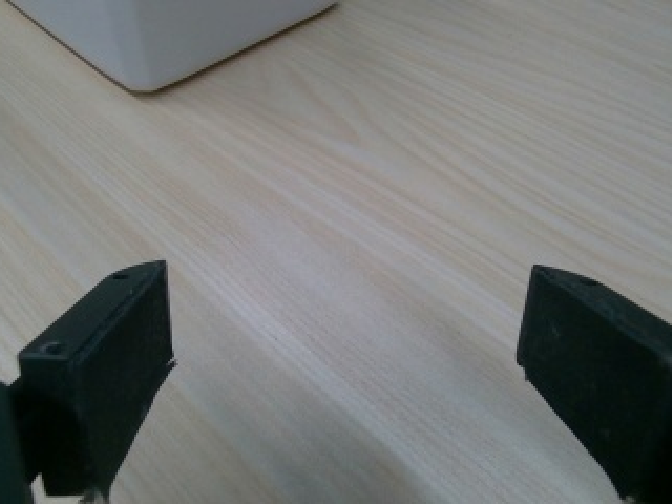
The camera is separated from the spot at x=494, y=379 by 15.5 cm.
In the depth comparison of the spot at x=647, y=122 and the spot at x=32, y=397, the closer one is the spot at x=32, y=397.
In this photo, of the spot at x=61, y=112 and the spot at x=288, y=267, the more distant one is the spot at x=61, y=112.
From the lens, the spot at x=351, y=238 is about 18.1 cm away.
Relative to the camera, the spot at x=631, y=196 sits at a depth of 21.8 cm.
